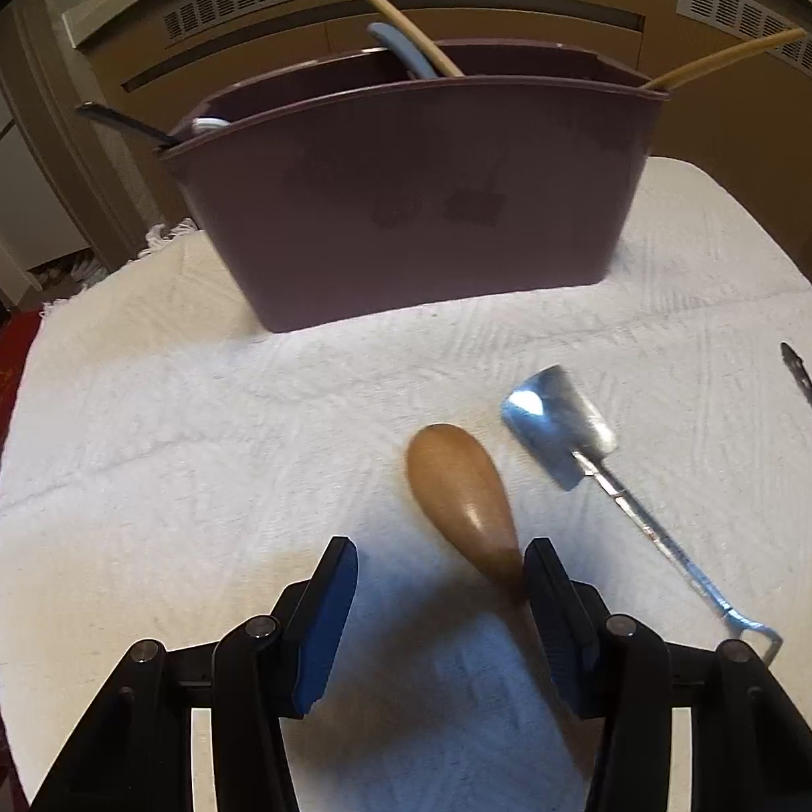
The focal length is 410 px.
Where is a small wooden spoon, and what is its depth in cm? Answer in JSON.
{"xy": [453, 479], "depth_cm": 13.6}
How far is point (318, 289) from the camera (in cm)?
16.2
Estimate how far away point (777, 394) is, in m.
0.16
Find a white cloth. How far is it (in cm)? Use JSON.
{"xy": [185, 458], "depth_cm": 15.6}
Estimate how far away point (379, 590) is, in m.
0.13
